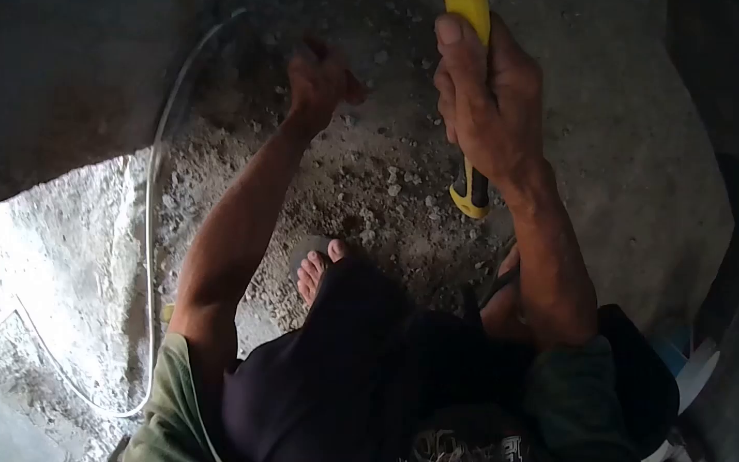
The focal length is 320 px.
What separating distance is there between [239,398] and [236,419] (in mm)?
14

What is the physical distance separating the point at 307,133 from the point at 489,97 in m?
0.23

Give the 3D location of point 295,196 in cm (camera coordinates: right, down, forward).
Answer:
(-12.5, -5.8, 53.1)

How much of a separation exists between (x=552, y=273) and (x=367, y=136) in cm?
37.0

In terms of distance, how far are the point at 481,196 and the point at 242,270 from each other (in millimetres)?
243

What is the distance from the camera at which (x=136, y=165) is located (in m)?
0.45

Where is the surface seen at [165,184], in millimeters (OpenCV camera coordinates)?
(-364, -85, 484)

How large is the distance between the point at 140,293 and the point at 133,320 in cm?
8.2

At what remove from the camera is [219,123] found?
1.536 ft

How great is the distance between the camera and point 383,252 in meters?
0.57

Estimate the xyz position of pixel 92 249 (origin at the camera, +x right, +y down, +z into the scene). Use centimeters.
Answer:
(-62.7, 4.6, 52.4)

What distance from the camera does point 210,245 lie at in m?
0.27

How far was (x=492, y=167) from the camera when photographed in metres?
0.19

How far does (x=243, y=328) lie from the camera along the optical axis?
0.60 m

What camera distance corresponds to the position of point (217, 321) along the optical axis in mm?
246

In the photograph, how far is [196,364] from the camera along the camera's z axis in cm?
18.6

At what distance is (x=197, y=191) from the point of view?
50.7 cm
